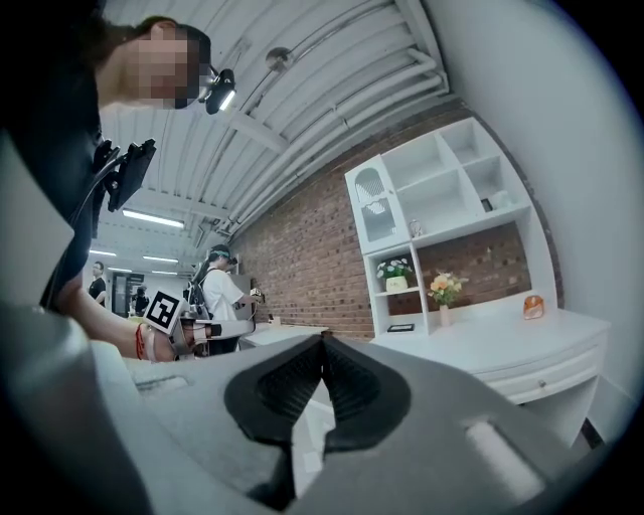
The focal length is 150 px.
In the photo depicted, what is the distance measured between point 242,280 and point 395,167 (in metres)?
2.49

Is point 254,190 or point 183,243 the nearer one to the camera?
point 254,190

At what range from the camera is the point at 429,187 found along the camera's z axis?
77.6 cm

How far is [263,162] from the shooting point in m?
1.89

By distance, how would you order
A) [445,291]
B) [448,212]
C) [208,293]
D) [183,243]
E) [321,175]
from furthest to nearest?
1. [183,243]
2. [321,175]
3. [208,293]
4. [448,212]
5. [445,291]

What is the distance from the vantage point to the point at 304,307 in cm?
161.0

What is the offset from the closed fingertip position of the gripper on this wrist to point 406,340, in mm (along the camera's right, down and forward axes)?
(424, 357, 537)

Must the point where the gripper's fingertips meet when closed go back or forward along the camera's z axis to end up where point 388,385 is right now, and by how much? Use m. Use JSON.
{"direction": "back", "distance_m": 0.056}

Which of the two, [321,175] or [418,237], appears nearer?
[418,237]

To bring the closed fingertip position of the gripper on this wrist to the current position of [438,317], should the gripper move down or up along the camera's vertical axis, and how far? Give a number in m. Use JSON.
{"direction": "down", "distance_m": 0.313}

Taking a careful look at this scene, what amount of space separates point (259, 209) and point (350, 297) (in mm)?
1953

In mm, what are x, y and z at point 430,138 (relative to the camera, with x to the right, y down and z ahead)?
(702, -781, 706)

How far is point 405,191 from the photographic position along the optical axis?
0.82 meters

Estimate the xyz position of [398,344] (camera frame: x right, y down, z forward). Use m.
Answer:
(0.365, 0.411, 0.619)

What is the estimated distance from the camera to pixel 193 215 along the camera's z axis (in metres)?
2.66

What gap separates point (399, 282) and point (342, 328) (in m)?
0.74

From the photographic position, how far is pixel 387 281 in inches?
33.55

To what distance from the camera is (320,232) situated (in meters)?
1.59

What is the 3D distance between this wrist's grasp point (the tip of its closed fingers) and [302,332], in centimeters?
130.1

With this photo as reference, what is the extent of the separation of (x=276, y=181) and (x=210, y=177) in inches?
46.54

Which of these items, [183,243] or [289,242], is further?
[183,243]

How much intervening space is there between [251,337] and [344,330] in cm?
83.1

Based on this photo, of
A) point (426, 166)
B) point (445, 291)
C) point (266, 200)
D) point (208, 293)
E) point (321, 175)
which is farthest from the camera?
point (266, 200)

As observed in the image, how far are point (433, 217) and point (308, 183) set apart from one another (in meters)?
1.50

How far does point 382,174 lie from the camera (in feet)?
2.86

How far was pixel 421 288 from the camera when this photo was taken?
0.68m

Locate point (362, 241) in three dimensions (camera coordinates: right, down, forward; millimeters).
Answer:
(252, -101, 919)
